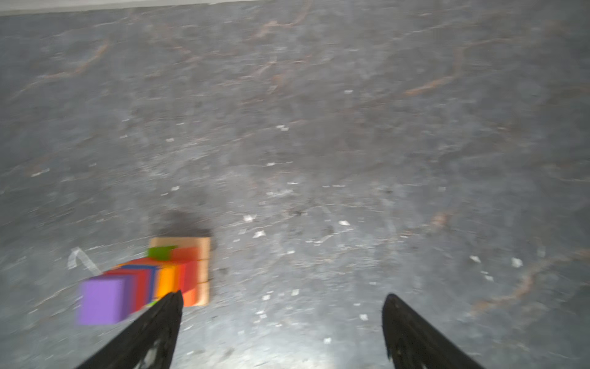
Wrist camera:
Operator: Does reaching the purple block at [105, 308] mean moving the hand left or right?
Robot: For the purple block at [105, 308], it's left.
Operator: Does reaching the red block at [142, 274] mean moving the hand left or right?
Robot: For the red block at [142, 274], it's left.
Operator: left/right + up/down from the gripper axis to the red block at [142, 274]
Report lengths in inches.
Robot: Go 4.6 in left and 2.2 in down.
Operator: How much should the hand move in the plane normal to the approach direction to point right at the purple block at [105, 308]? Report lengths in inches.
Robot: It's 5.1 in left and 2.2 in down.
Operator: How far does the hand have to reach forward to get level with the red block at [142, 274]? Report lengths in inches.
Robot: Roughly 2.5 in ahead of the tips.
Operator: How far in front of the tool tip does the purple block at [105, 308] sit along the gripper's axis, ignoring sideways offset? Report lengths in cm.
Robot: 3.6 cm along the approach axis.
